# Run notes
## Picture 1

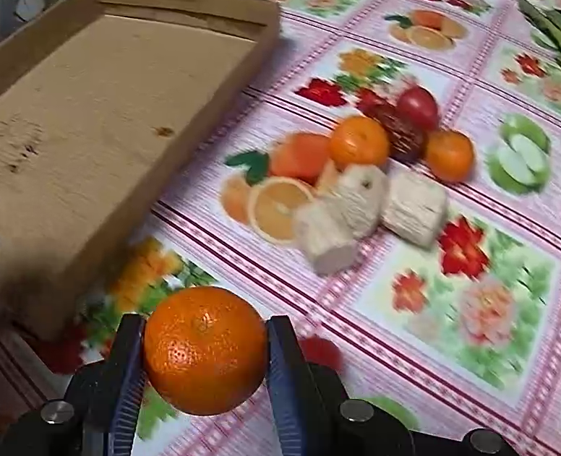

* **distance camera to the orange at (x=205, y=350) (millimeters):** 101
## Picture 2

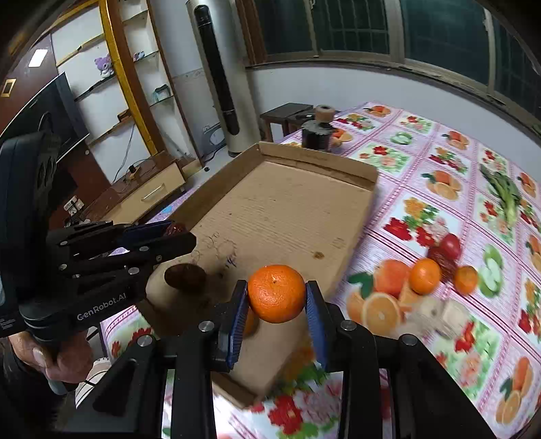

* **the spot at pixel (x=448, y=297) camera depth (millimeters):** 152
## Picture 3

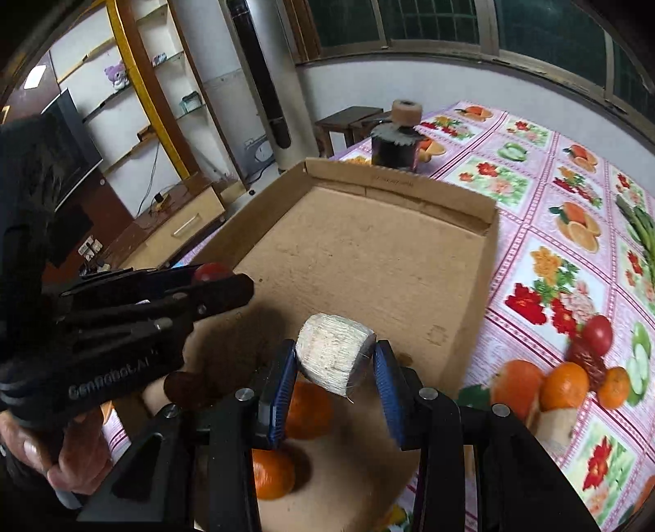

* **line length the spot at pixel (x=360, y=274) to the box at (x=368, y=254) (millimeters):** 22
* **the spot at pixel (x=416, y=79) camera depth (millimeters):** 986
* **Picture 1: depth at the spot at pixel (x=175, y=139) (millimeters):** 233
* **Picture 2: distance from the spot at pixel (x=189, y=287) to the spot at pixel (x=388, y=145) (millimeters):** 430
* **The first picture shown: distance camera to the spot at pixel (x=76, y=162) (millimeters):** 265
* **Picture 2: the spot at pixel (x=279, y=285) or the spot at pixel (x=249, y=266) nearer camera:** spot at pixel (x=279, y=285)
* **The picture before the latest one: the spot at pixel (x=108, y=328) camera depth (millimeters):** 183
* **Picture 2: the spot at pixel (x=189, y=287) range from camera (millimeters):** 196
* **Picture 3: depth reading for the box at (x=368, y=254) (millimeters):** 205
